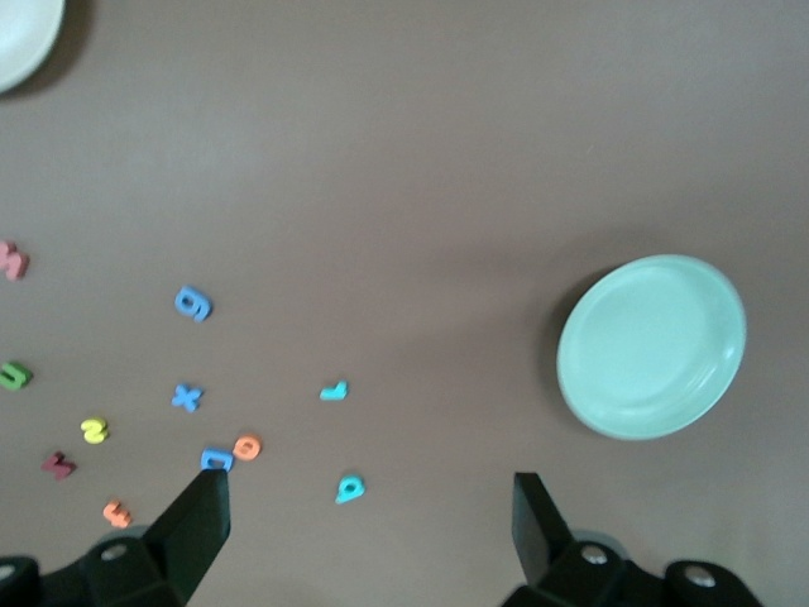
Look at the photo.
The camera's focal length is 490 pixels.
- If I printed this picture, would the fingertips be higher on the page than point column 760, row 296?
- no
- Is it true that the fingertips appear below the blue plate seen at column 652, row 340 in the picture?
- yes
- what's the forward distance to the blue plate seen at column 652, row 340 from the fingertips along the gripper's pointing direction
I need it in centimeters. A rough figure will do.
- 35 cm
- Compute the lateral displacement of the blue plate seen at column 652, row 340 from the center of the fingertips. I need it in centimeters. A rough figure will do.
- right by 27 cm
